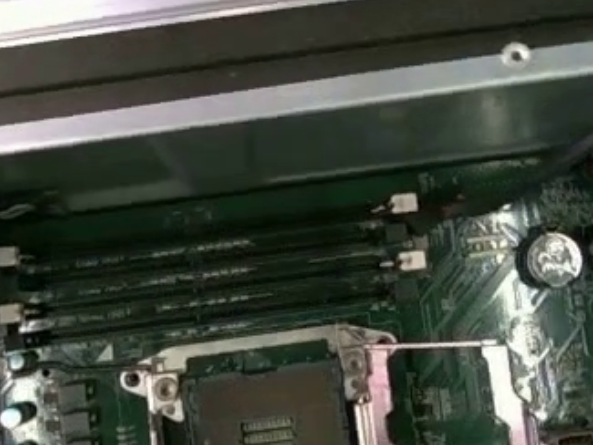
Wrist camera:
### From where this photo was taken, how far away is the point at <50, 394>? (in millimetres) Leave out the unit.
264

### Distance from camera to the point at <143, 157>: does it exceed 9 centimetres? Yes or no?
Yes.

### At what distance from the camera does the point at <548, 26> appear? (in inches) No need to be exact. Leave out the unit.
5

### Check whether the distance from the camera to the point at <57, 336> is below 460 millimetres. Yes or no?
Yes.

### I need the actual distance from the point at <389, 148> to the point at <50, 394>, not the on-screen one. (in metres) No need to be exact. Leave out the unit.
0.15

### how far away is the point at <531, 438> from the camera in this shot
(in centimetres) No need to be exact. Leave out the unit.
27

